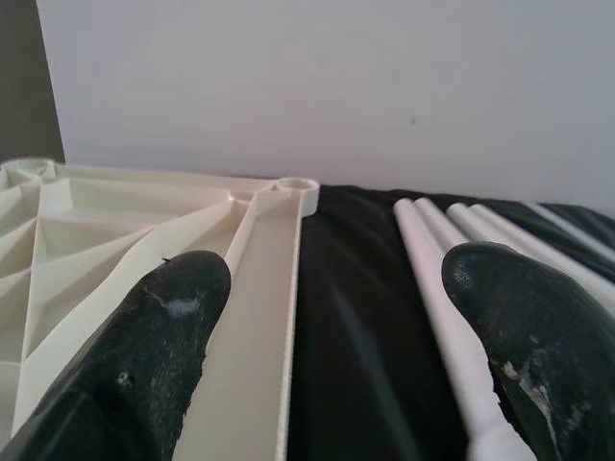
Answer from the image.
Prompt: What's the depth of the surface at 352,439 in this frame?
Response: 194 mm.

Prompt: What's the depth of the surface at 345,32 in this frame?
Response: 525 mm.

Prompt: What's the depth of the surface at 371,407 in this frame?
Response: 217 mm.

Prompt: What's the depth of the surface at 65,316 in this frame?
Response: 231 mm.

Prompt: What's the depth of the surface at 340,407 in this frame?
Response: 213 mm.

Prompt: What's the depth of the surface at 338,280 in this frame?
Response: 357 mm.

